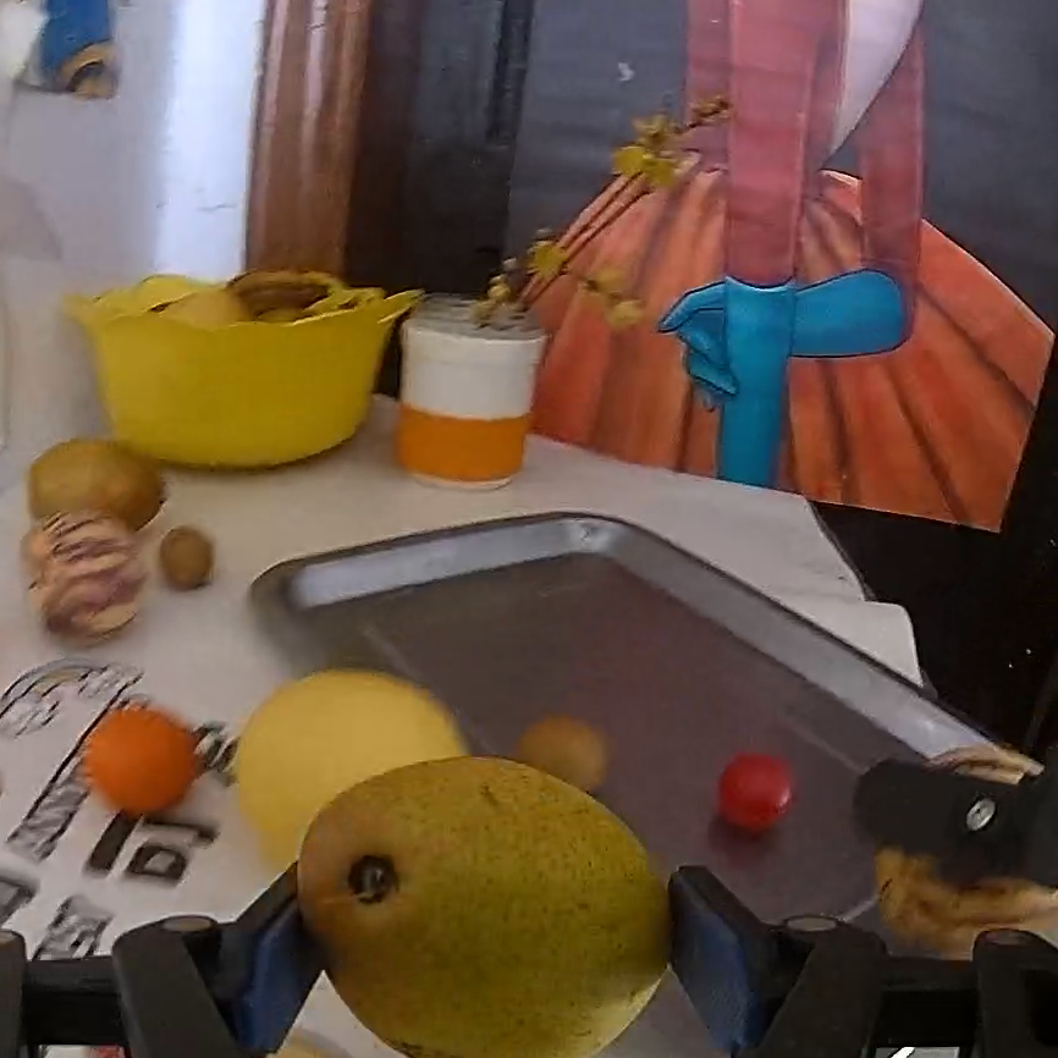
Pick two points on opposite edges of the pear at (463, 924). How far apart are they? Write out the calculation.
Actual size ≈ 4.4 cm
Endpoints: (336, 989), (635, 839)
Apparent size = √((635 - 336)² + (989 - 839)²) = 335 px
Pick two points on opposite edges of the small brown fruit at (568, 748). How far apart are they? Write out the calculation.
Actual size ≈ 2.6 cm
Endpoints: (527, 729), (607, 767)
Apparent size = √((607 - 527)² + (767 - 729)²) = 89 px
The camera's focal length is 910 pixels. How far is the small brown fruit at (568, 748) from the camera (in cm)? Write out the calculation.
Distance from the camera = focal length × actual size / apparent size = 910 × 2.6 / 89 = 26.6 cm
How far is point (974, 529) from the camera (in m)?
0.893
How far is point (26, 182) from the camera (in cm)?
39.7
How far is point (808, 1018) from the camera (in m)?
0.076
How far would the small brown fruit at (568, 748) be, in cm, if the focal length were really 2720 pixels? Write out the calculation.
Distance from the camera = focal length × actual size / apparent size = 2720 × 2.6 / 89 = 79.5 cm
